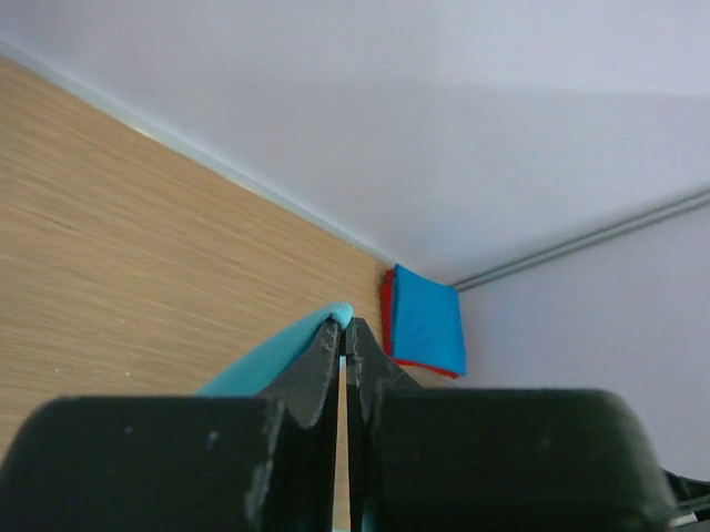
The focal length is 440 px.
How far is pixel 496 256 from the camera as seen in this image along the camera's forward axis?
1087mm

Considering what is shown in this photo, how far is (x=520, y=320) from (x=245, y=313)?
0.666 meters

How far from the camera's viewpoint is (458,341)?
1058 mm

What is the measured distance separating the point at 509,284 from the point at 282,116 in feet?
2.311

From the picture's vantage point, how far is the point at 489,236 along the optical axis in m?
1.014

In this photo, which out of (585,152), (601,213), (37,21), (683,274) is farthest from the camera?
(601,213)

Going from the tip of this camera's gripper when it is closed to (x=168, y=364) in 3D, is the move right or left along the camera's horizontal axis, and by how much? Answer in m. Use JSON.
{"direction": "left", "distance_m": 0.266}

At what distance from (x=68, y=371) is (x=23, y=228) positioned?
0.192 metres

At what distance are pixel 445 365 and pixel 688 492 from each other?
579 millimetres

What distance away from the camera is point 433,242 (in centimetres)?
103.9

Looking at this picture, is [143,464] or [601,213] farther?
[601,213]

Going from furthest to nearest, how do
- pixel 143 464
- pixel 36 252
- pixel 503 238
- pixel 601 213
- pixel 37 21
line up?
pixel 503 238 → pixel 601 213 → pixel 37 21 → pixel 36 252 → pixel 143 464

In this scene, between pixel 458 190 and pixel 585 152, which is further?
pixel 458 190

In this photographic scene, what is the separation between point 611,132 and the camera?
0.734 meters

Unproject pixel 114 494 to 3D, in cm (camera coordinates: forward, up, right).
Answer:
(2.9, -1.5, -1.6)

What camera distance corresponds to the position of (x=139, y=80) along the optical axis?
2.205 ft

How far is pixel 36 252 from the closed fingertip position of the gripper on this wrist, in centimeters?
57.3

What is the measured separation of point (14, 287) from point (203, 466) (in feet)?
2.089

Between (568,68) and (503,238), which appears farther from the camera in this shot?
(503,238)

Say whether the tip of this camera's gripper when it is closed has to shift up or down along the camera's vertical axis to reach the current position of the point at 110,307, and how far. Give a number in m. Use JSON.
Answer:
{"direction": "down", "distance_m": 0.035}

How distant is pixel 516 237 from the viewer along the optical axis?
40.00 inches

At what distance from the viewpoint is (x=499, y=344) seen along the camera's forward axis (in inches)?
42.14

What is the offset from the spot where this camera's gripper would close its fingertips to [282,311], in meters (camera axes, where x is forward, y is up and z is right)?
(0.648, -0.061, -0.131)

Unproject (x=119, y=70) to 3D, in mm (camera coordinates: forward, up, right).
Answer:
(658, 303, -362)

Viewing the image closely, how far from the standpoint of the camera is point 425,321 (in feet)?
3.273

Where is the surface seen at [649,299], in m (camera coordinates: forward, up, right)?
(0.864, -0.063, 0.588)

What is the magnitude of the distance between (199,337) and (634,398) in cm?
80.1
